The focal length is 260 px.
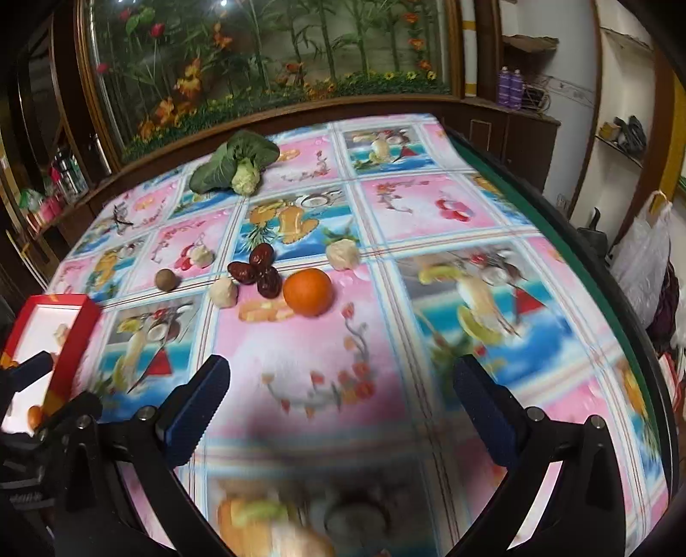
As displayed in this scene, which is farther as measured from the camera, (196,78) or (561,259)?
(196,78)

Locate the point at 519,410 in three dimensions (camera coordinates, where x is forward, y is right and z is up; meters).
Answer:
(0.061, 0.056, -0.040)

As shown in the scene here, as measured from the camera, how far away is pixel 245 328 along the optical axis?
0.177 metres

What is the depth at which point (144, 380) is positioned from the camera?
0.493 ft

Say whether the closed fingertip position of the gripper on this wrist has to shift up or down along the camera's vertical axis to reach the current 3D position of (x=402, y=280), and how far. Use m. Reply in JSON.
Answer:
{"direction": "up", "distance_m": 0.038}

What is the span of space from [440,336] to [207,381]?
0.436 feet

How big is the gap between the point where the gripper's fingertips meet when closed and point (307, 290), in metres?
0.050

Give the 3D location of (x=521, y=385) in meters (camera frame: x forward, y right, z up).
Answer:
(0.122, 0.109, -0.062)

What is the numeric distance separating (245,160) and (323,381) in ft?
0.981

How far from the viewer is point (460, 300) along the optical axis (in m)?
0.171

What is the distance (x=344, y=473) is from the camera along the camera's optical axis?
0.108 m

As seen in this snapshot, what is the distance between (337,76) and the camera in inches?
34.92

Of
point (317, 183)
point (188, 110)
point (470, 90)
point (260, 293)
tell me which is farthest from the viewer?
point (470, 90)

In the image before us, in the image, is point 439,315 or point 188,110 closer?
point 439,315

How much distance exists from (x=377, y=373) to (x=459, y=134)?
1.519ft

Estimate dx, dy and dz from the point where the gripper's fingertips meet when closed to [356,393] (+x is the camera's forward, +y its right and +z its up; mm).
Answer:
(9, 8, -25)

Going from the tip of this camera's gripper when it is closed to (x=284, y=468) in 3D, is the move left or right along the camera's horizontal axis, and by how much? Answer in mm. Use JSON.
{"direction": "left", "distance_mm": 30}

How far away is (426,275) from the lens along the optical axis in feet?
0.626

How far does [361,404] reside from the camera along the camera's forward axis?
5.24 inches

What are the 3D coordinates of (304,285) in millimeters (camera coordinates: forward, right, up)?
(163, -22, -2)

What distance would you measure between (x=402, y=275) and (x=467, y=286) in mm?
50

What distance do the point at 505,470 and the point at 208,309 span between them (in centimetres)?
22.9

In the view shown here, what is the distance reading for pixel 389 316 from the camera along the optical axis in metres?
0.171

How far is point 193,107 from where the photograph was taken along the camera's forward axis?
85.3 cm

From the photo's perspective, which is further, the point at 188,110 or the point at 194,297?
the point at 188,110

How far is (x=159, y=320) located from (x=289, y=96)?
1.099 metres

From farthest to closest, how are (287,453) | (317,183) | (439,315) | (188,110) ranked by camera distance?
(188,110) > (317,183) > (439,315) > (287,453)
